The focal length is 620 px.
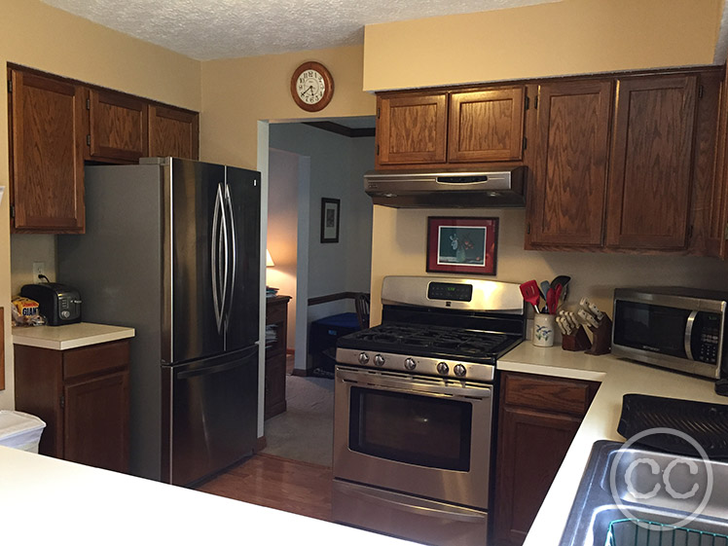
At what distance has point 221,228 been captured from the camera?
11.2ft

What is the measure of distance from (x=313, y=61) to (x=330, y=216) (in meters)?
2.96

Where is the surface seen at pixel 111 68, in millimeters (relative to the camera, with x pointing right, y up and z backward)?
(-1376, 1113, -3379)

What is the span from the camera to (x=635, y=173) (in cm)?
272

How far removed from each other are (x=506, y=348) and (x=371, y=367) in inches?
25.0

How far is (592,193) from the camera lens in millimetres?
2811

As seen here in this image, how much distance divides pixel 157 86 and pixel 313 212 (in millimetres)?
2694

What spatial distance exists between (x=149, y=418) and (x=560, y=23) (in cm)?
279

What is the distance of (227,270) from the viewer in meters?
3.47

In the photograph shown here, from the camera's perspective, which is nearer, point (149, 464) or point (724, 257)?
point (724, 257)

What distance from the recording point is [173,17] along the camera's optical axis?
3115 millimetres

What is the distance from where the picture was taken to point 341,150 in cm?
668

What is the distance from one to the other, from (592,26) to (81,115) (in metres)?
2.54

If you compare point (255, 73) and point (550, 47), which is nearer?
point (550, 47)

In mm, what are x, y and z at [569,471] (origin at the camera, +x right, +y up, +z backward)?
(481, -464, -1448)

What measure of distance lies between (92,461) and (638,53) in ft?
10.3

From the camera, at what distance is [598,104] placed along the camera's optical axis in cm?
277

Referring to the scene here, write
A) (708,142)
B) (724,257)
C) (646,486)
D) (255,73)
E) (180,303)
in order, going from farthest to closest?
1. (255,73)
2. (180,303)
3. (708,142)
4. (724,257)
5. (646,486)

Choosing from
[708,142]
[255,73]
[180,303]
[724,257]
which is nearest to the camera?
[724,257]

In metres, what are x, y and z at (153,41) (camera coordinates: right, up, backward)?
(-1.22, 1.34, -3.58)

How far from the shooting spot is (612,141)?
2.76 meters

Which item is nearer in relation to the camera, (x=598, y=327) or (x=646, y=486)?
(x=646, y=486)

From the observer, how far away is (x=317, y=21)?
3.13 meters
